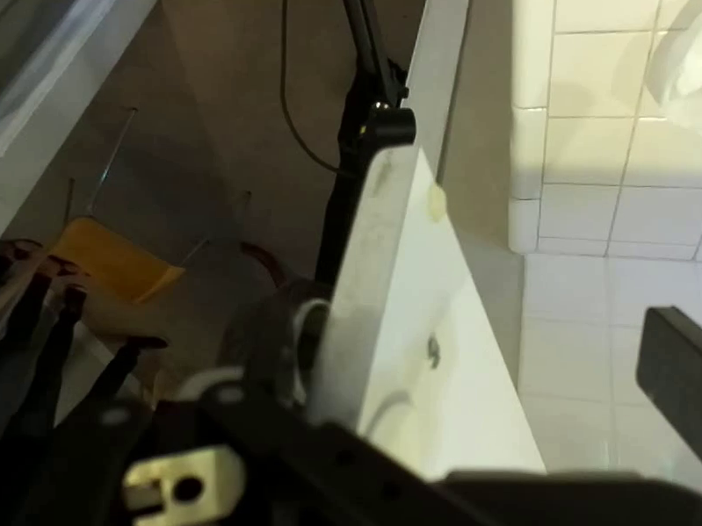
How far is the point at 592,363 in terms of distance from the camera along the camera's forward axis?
833mm

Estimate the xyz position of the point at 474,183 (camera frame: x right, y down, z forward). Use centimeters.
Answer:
(20.4, -13.2, 106.1)

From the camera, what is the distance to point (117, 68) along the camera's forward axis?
215.8 centimetres

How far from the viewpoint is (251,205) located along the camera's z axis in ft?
8.57

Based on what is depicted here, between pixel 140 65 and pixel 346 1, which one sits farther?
pixel 140 65

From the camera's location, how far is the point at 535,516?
0.09 meters

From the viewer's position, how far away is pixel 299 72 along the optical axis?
1967mm

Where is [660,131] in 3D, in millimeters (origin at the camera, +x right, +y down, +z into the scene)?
(350, -149, 727)

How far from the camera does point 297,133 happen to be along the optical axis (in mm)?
2184

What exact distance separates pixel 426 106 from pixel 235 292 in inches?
85.44

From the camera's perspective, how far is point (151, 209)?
2774 mm

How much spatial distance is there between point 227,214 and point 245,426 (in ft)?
8.72

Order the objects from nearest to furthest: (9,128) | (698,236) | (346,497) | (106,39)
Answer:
(346,497) → (698,236) → (9,128) → (106,39)

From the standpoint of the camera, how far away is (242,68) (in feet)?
6.69

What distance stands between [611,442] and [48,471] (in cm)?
77.9

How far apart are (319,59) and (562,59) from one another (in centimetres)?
132.2

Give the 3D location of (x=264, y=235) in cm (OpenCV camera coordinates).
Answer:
(-37.3, -11.7, 276.2)

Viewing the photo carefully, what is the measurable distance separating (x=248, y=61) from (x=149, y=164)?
2.497 ft

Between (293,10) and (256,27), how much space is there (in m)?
0.16

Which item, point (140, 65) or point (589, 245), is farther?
point (140, 65)

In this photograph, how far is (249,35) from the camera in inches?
75.88

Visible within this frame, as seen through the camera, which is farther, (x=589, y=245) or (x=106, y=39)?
(x=106, y=39)

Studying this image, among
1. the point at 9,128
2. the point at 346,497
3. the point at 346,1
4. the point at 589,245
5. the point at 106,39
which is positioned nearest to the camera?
the point at 346,497
